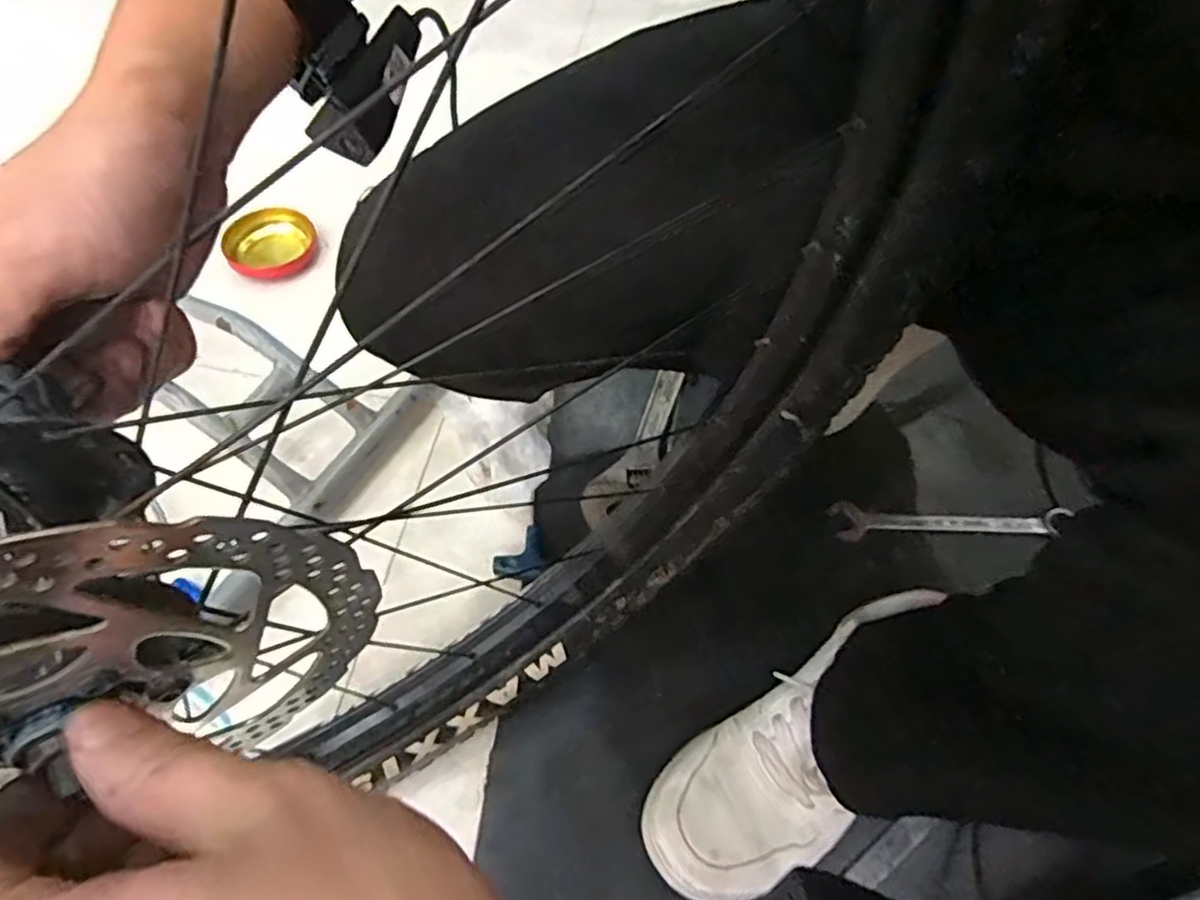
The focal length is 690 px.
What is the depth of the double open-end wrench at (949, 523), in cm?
62.6
